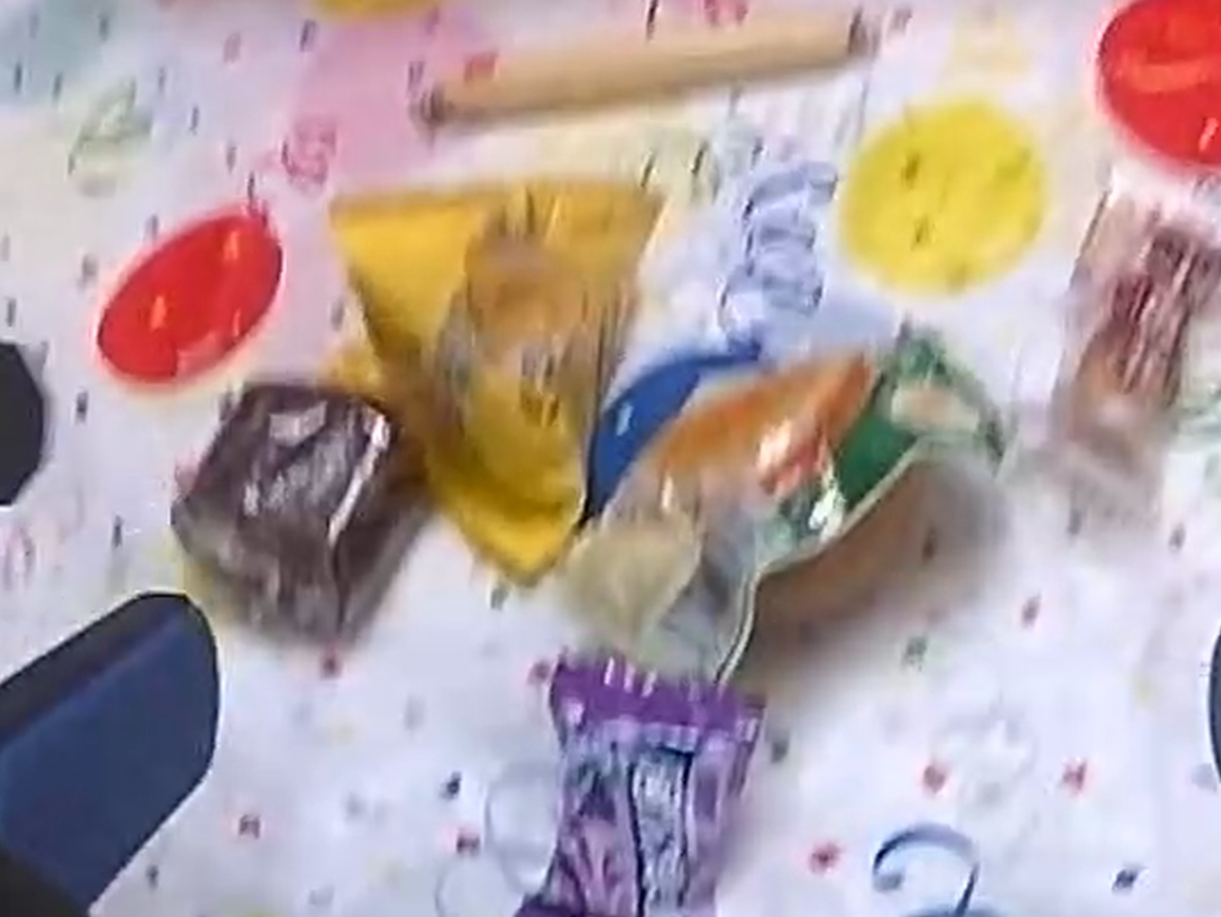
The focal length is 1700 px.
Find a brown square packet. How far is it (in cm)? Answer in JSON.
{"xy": [291, 500], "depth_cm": 25.2}
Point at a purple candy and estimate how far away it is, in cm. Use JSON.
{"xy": [645, 822], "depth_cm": 21.5}
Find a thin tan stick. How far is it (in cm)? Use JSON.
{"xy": [645, 66], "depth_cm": 32.5}
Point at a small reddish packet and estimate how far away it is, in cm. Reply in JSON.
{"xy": [1144, 323], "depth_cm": 25.9}
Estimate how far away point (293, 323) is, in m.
0.31
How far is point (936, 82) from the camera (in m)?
0.32
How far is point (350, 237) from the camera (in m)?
0.25
